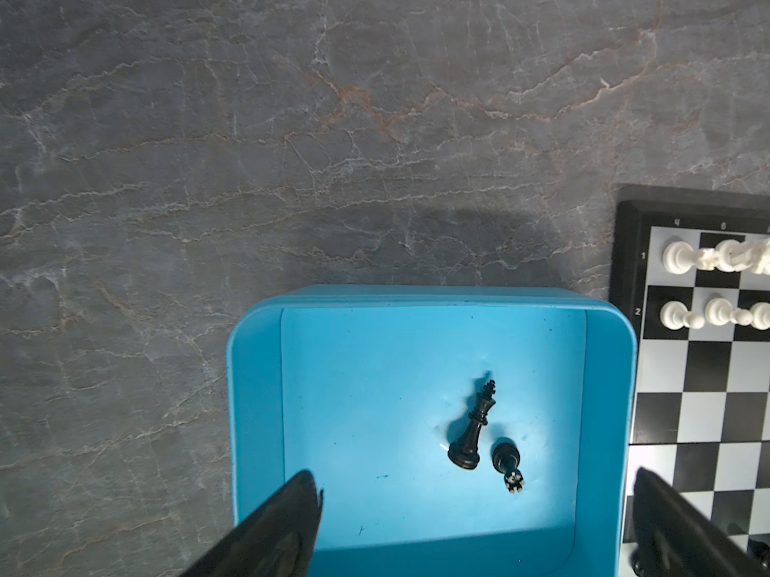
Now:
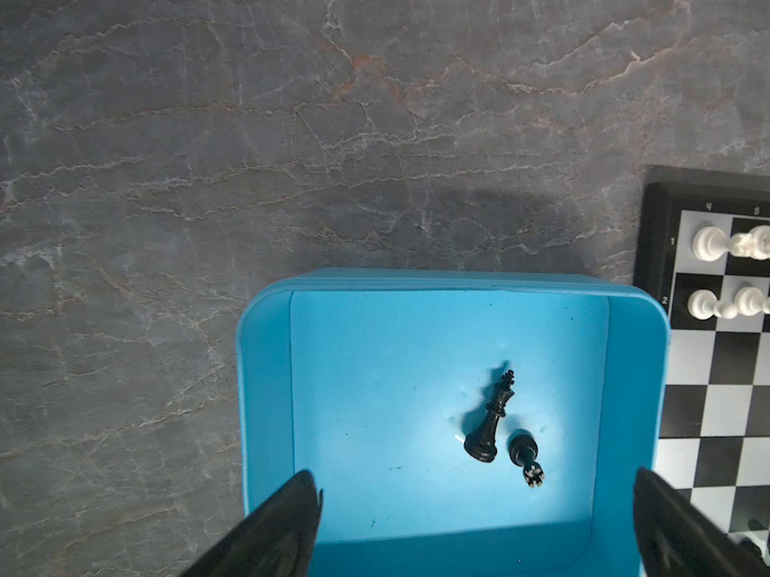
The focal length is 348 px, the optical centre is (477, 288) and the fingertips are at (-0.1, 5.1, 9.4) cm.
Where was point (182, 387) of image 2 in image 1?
[178, 400]
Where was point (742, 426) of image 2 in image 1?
[718, 432]
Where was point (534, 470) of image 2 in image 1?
[514, 476]
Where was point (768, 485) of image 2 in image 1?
[745, 490]
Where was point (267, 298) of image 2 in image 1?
[256, 314]
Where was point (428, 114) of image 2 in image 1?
[410, 140]
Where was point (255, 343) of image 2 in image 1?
[246, 357]
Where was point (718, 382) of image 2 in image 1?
[693, 390]
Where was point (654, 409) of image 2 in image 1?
[625, 418]
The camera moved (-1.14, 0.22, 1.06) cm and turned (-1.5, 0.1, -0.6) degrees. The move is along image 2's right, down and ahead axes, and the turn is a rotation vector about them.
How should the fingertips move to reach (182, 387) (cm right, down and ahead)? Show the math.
In image 1: (178, 400)
Lens distortion: small
With the camera's turn undone = (178, 400) rotated by (1.5, -0.1, 0.6) degrees = (178, 387)
Parallax in x = 178 - 182 = -4 px, too small to triangulate
Depth by eye ~ 18.5 cm
Right of the camera ~ -15.7 cm
Down from the camera ~ 4.9 cm
From the fingertips = (right, down, depth) - fingertips = (-15.7, 4.9, 18.5) - (-0.1, 5.1, 9.4) = (-15.6, -0.2, 9.1) cm
Between the fingers? no
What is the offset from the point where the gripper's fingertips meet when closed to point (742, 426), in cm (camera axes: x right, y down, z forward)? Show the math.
In image 1: (718, 432)
Lens distortion: small
With the camera's turn undone = (718, 432) rotated by (1.5, -0.1, 0.6) degrees = (713, 424)
Parallax in x = 713 - 742 = -29 px
Pixels from centre = 713 - 477 = 236 px
Depth = (focal length * move right - pixels from centre * move ahead) / parallax = (348 * (-1.14) - 236 * 1.06) / (-29) = (-396.72 - 250.16) / (-29) = -646.88 / (-29) = 22.3 cm
Right of the camera ~ 17.0 cm
Down from the camera ~ 8.3 cm
From the fingertips = (right, down, depth) - fingertips = (17.0, 8.3, 22.3) - (-0.1, 5.1, 9.4) = (17.1, 3.2, 12.9) cm
Between the fingers? no
